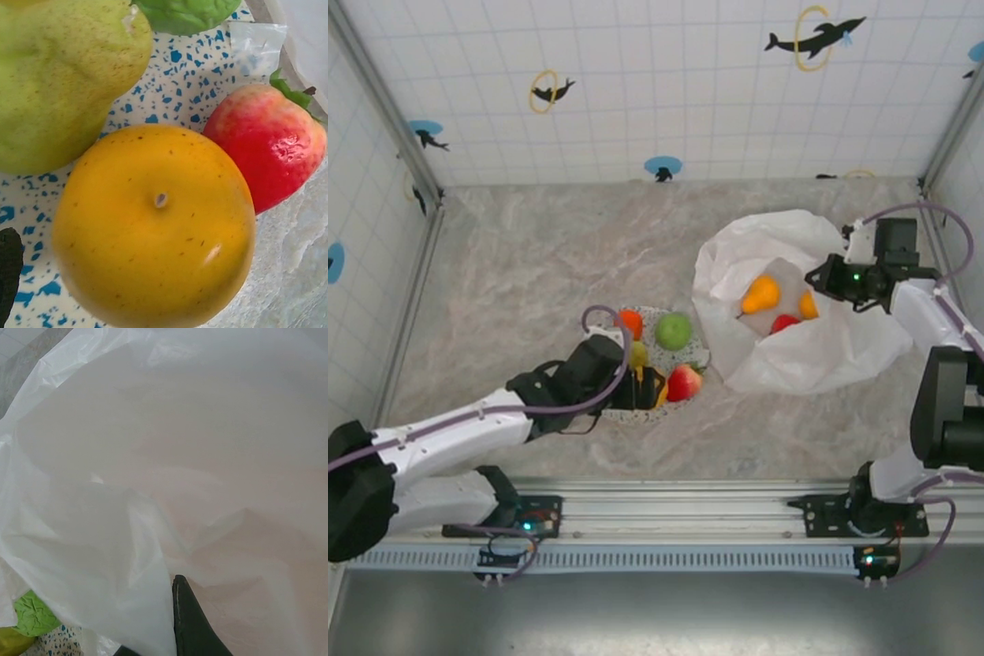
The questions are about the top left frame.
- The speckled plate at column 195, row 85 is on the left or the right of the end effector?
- right
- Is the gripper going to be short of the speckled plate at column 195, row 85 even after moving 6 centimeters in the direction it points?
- yes
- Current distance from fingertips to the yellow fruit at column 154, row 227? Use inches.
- around 0.3 inches
